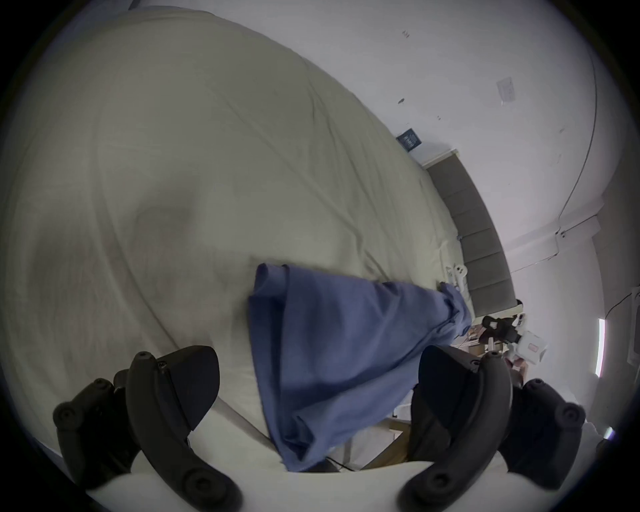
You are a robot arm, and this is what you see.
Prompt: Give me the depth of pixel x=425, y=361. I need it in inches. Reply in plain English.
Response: Looks like 2.9 in.

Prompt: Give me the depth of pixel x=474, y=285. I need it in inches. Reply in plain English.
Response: Looks like 34.0 in.

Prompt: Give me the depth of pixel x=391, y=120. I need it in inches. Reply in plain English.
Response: Looks like 36.8 in.

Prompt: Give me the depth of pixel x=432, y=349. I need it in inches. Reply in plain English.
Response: Looks like 2.8 in.

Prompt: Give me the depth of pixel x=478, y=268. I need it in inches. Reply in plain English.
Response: Looks like 34.1 in.

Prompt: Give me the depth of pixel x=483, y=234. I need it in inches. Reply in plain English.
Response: Looks like 34.3 in.

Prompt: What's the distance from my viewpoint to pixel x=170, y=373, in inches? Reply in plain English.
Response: Somewhere near 1.7 in.

